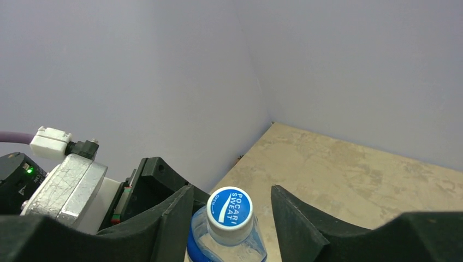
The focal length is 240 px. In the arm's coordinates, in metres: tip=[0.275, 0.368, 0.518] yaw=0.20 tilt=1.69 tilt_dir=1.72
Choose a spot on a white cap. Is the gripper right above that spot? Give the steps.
White cap: at (229, 207)
Going straight down, the gripper lands at: (237, 201)
Gap right in the image ≈ -0.006 m
Gap up in the image ≈ -0.004 m
Image right, in the arm's axes = (cos(yaw), sin(yaw)) = (cos(0.20), sin(0.20)) = (0.980, 0.199)
Image up, in the arm's axes = (-sin(yaw), cos(yaw)) = (-0.199, 0.980)
Move = gap right · image right + gap up · image up = -0.006 · (0.980, 0.199) + (-0.004) · (-0.199, 0.980) = (-0.005, -0.005) m
Goal = tip + move = (0.275, 0.368) + (-0.005, -0.005) = (0.270, 0.363) m
Length of the move = √((-0.005)² + (-0.005)²) = 0.007 m
Lined up (within 0.02 m)? 0.007 < 0.02, so yes
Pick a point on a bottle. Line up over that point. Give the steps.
Bottle: at (224, 236)
Going straight down, the gripper lands at: (237, 201)
Gap right in the image ≈ -0.013 m
Gap up in the image ≈ -0.015 m
Image right, in the arm's axes = (cos(yaw), sin(yaw)) = (cos(0.20), sin(0.20)) = (0.980, 0.199)
Image up, in the arm's axes = (-sin(yaw), cos(yaw)) = (-0.199, 0.980)
Move = gap right · image right + gap up · image up = -0.013 · (0.980, 0.199) + (-0.015) · (-0.199, 0.980) = (-0.010, -0.017) m
Goal = tip + move = (0.275, 0.368) + (-0.010, -0.017) = (0.265, 0.351) m
Length of the move = √((-0.010)² + (-0.017)²) = 0.01972 m
Lined up already (within 0.02 m)? 0.01972 < 0.02, so yes
